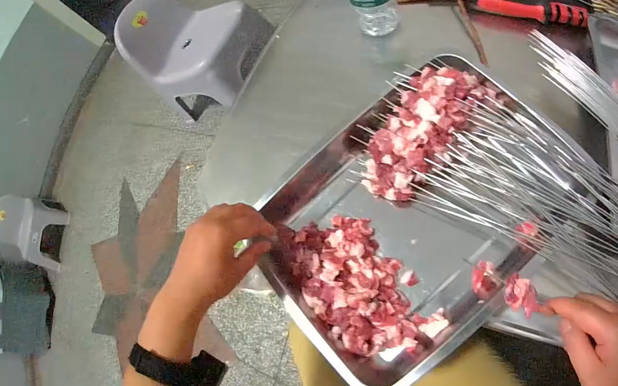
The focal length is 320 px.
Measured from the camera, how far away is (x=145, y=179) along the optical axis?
136.5cm

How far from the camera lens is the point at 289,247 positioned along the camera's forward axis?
0.382 m

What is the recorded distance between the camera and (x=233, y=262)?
282mm

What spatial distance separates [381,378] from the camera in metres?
0.302

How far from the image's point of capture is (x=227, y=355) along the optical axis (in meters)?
0.913

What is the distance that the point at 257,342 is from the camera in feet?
3.044

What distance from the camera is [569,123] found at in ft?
1.039

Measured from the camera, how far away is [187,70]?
3.611 ft

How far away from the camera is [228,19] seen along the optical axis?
975 mm
